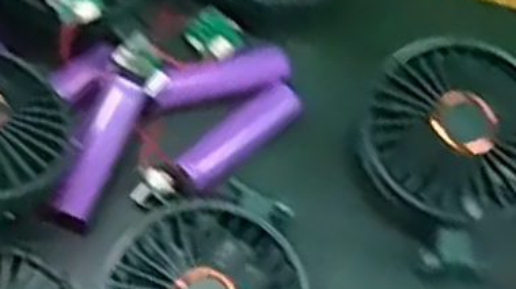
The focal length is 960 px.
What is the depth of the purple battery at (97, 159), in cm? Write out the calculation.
Opposite edges: (132, 81), (62, 219)
Real span: about 7.1 cm
Span in pixels = sqrt((132 - 62)^2 + (219 - 81)^2) = 155 px
Distance = focal length * real span / span in pixels = 960 * 7.1 / 155 = 44.0 cm
